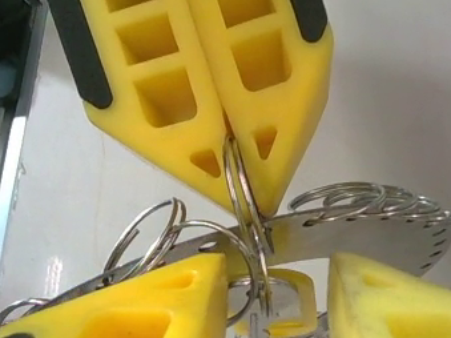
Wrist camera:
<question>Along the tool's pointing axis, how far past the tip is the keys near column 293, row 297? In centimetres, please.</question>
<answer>Approximately 1.8 centimetres.</answer>
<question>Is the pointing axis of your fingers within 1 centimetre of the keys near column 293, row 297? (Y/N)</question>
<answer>N.</answer>
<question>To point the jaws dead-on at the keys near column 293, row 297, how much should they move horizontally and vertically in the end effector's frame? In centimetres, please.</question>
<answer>0.4 centimetres right / 2.4 centimetres down.</answer>
